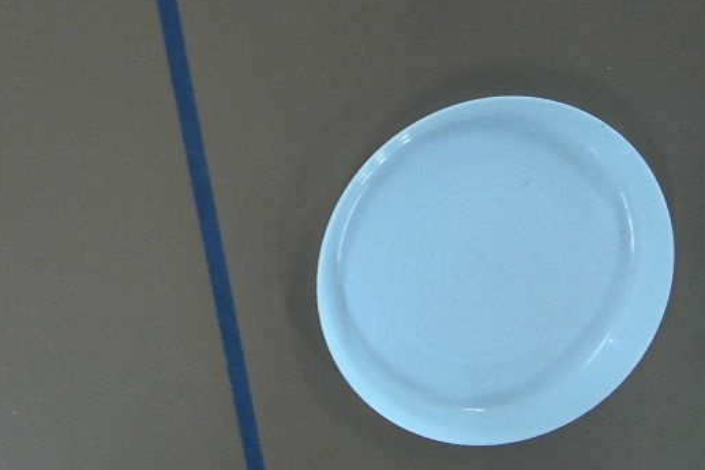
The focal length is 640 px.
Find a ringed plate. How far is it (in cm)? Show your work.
Location: (495, 270)
Edges: (318, 271), (674, 271)
Span in pixels = 674 - 318 = 356 px
Real span: about 19.0 cm
Depth = focal length * real span / span in pixels = 640 * 19.0 / 356 = 34.2 cm
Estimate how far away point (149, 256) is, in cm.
33.3
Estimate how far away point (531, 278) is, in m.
0.339
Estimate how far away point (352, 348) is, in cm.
33.3
